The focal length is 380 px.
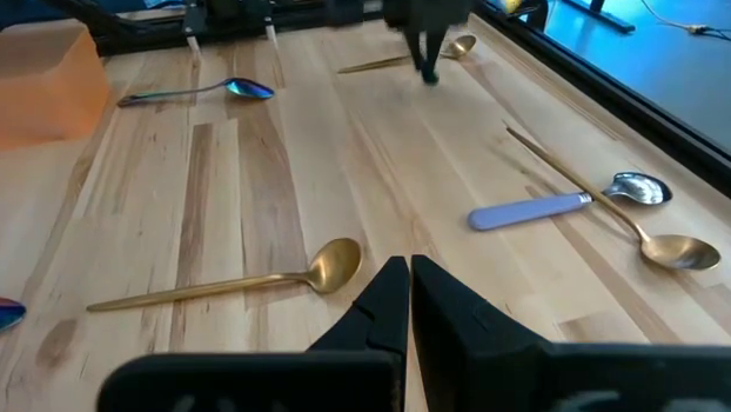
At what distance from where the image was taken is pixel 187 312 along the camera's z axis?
0.782 feet

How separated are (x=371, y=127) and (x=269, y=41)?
0.266 meters

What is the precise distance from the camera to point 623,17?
2.847 meters

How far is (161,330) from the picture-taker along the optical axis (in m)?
0.231

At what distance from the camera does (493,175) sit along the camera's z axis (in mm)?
317

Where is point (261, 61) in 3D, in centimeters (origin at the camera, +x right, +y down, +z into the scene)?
(-13.3, -18.5, 49.3)

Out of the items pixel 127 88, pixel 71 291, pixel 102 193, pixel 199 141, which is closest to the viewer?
pixel 71 291

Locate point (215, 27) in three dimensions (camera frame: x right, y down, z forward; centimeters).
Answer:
(-20.7, -24.7, 53.0)

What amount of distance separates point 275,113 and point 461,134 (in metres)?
0.192

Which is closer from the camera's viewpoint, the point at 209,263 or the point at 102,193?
the point at 209,263

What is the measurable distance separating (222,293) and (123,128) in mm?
253

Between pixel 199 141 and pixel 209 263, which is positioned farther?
pixel 199 141

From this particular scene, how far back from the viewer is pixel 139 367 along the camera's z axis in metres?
0.035

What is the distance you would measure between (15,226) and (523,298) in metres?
0.378

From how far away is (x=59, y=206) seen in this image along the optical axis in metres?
0.313

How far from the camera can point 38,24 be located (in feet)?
2.042

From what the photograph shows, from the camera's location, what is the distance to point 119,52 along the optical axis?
0.525 meters

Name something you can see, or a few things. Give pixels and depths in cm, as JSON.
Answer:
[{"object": "gold spoon", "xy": [229, 284], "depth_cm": 25.0}]
